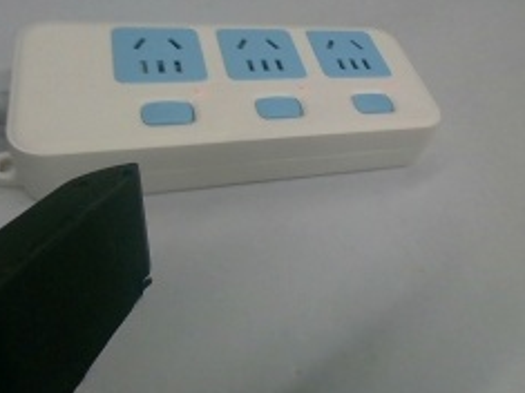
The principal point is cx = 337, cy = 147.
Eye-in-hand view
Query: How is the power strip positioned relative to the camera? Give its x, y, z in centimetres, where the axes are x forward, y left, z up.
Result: (18.6, 4.3, 1.6)
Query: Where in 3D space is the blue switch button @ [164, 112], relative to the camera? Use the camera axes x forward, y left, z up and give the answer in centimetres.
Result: (17.5, 6.3, 1.3)
